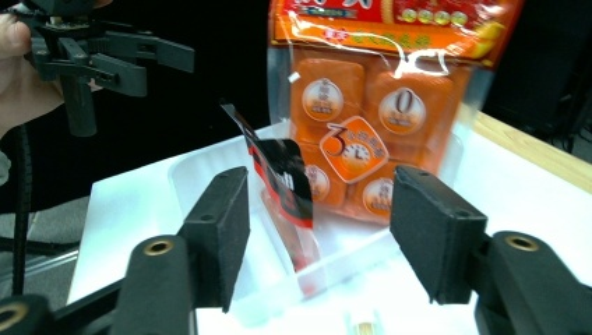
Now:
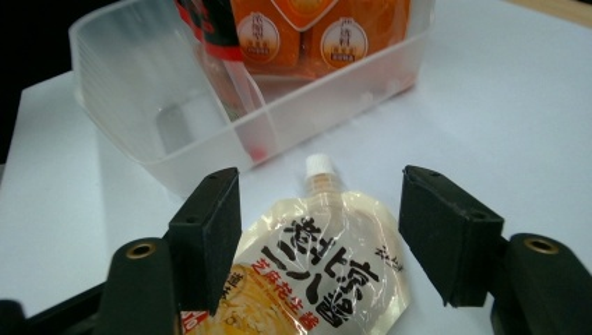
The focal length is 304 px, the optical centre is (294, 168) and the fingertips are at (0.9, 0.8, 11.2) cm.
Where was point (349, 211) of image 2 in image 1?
out of view
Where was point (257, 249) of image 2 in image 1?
out of view
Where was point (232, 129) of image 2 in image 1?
[295, 278]
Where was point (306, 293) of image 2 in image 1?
out of view
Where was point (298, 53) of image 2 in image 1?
[343, 198]
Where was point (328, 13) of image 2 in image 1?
[372, 173]
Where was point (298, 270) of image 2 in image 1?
out of view
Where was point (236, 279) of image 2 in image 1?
out of view
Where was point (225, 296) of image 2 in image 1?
out of view
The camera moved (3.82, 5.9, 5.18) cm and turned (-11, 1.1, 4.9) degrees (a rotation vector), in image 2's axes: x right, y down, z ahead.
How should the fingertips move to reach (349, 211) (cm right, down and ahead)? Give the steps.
Match in image 1: out of view, so can't triangulate
Estimated depth ≈ 17.3 cm
Right of the camera = (x - centre x) × depth / focal length = (349 - 294) × 17.3 / 304 = 3.1 cm
Down from the camera = (y - centre y) × depth / focal length = (211 - 168) × 17.3 / 304 = 2.4 cm
Offset = (right, down, depth) - fingertips = (3.1, 2.4, 17.3) - (0.9, 0.8, 11.2) = (2.2, 1.6, 6.1) cm
Is that point where the fingertips would close? no
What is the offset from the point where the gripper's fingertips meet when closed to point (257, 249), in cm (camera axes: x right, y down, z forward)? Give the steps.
Match in image 1: out of view, so can't triangulate
Estimated depth ≈ 17.1 cm
Right of the camera = (x - centre x) × depth / focal length = (257 - 294) × 17.1 / 304 = -2.1 cm
Down from the camera = (y - centre y) × depth / focal length = (249 - 168) × 17.1 / 304 = 4.6 cm
Offset = (right, down, depth) - fingertips = (-2.1, 4.6, 17.1) - (0.9, 0.8, 11.2) = (-3.0, 3.8, 5.9) cm
Is that point where the fingertips would close? no
